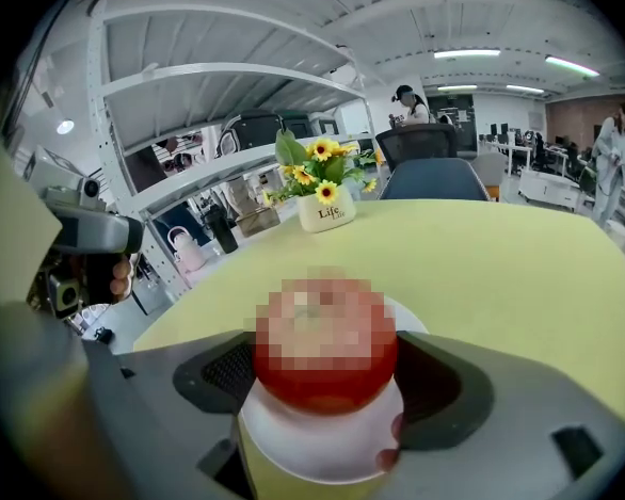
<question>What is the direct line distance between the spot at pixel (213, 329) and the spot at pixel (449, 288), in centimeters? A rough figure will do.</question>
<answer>roughly 30 centimeters</answer>
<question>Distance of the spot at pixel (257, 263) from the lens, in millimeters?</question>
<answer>roughly 313 millimeters</answer>
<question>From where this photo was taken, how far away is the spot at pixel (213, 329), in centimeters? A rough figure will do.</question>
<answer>roughly 19 centimeters</answer>
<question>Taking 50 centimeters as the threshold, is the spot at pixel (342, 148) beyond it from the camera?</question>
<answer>no</answer>
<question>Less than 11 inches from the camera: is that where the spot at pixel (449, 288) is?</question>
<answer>yes</answer>
